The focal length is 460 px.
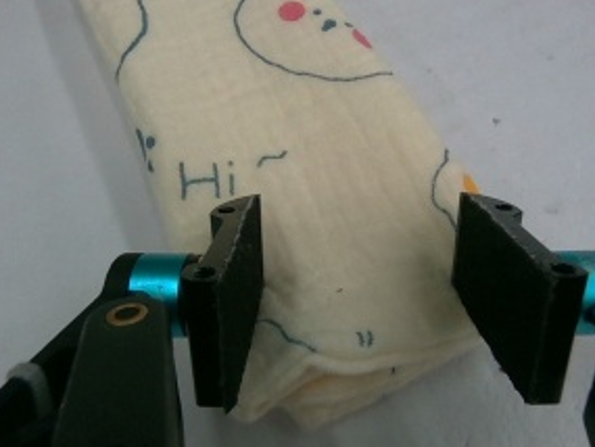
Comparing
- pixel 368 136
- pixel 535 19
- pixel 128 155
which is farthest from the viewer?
pixel 535 19

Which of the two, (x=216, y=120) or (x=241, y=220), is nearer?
(x=241, y=220)

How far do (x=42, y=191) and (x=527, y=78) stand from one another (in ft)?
0.49

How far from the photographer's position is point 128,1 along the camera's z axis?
0.15m

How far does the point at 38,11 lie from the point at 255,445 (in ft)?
0.54

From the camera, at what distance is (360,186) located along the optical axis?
4.00 inches

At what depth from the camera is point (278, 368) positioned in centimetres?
8.2

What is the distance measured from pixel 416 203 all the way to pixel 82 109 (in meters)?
0.11

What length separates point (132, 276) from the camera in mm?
77

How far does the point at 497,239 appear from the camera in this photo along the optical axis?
0.245ft

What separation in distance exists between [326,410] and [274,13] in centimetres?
11.1

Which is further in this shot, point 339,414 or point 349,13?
point 349,13

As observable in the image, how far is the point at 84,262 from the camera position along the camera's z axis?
116 millimetres

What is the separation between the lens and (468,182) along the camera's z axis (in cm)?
10.0

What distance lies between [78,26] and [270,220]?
115 mm

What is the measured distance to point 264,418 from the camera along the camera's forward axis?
9.2 centimetres

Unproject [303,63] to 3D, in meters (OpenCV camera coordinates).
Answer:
(0.002, -0.044, 0.124)

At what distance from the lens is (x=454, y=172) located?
100 millimetres

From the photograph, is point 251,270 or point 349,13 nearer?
point 251,270

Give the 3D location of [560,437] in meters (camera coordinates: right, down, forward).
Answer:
(0.055, 0.045, 0.094)

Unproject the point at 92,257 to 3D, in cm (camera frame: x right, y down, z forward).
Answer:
(-5.2, 0.9, 11.7)

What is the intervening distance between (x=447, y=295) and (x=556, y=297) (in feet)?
0.09

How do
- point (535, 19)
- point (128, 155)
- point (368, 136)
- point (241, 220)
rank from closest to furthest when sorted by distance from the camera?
point (241, 220) < point (368, 136) < point (128, 155) < point (535, 19)
